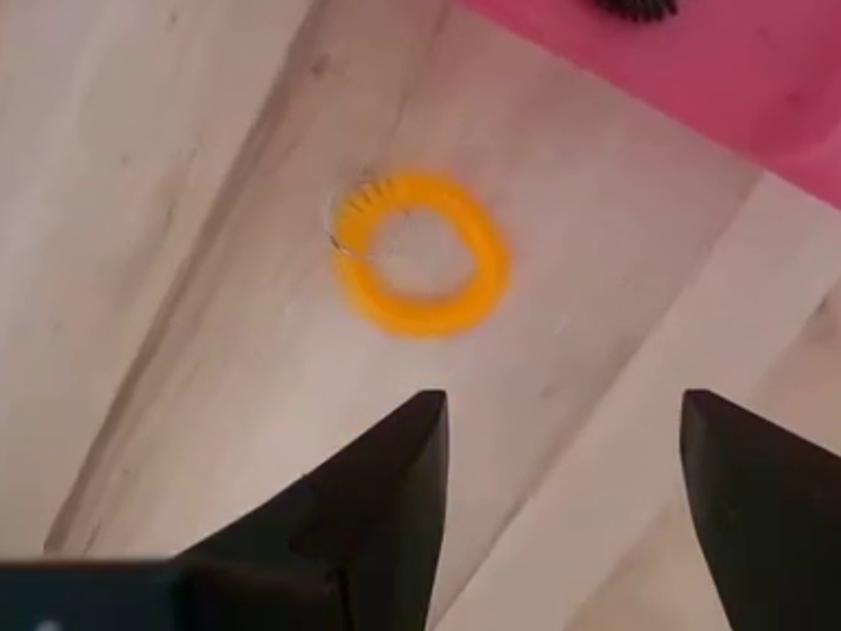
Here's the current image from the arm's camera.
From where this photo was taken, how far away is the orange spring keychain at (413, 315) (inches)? Roughly 8.7 in.
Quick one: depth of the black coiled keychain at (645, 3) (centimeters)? I'd estimate 19.3 cm.
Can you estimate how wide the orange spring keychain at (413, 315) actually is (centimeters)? About 5.2 cm across.
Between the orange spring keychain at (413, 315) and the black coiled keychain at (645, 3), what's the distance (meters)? Straight line: 0.113 m.
